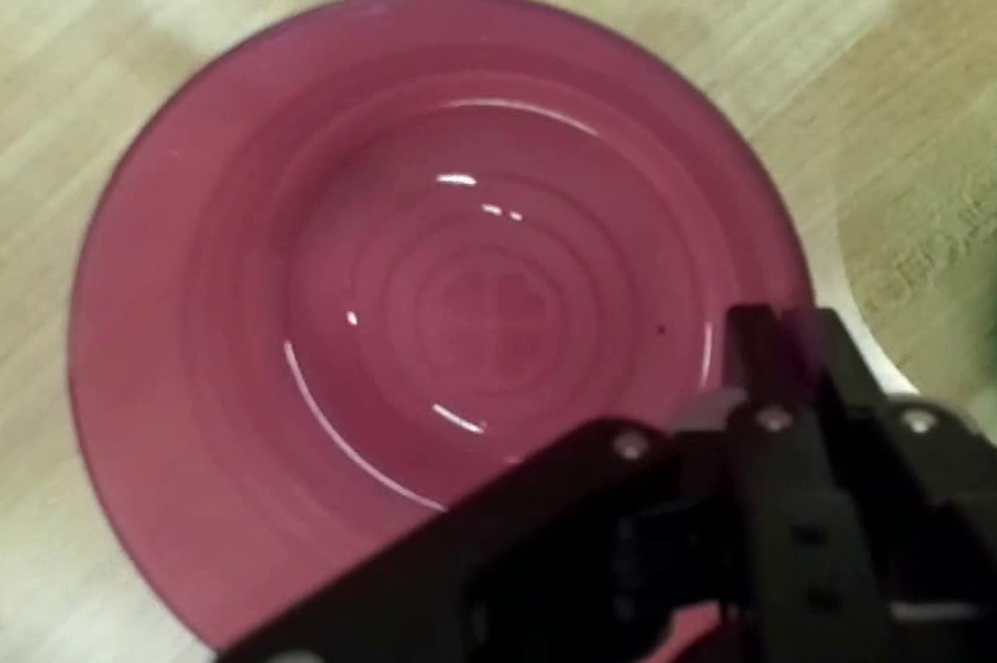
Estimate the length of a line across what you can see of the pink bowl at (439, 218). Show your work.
True size ≈ 13.8 cm
Opposite edges: (76, 422), (710, 103)
Size in the image = √((710 − 76)² + (422 − 103)²) = 710 px
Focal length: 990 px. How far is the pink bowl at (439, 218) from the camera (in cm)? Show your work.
Distance = focal length × true size / size in the image = 990 × 13.8 / 710 = 19.2 cm
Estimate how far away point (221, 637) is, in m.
0.205
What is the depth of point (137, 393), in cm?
19.3
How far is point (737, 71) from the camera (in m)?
0.196
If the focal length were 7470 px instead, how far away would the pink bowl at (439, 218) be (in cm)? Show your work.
Distance = focal length × true size / size in the image = 7470 × 13.8 / 710 = 145.2 cm
